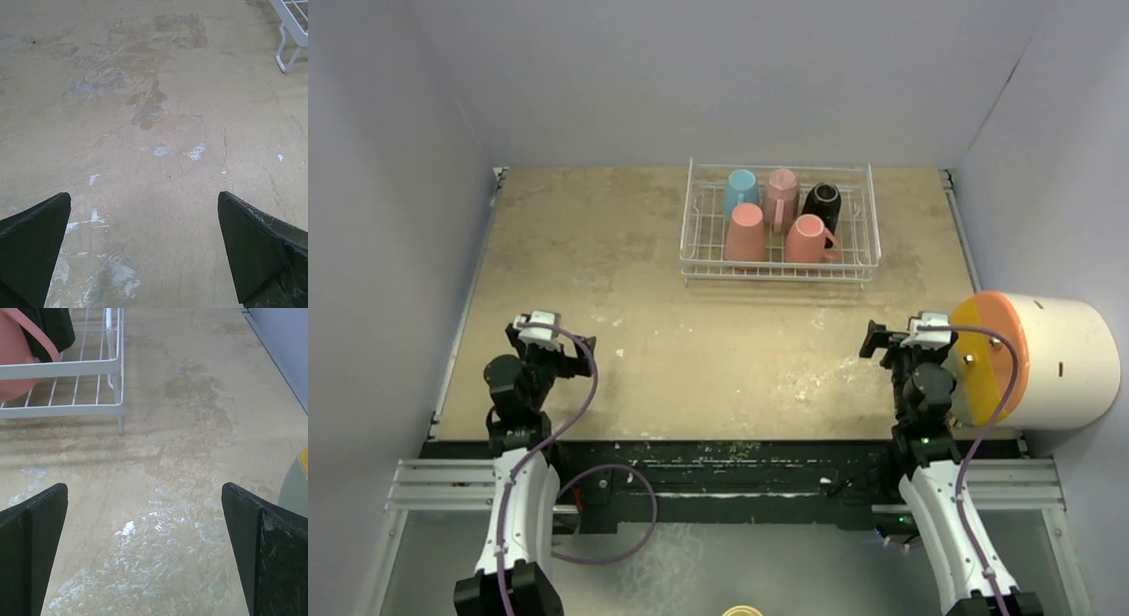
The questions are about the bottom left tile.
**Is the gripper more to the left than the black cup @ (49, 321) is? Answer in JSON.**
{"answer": false}

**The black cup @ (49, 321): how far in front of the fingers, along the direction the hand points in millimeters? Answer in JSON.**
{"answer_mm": 238}

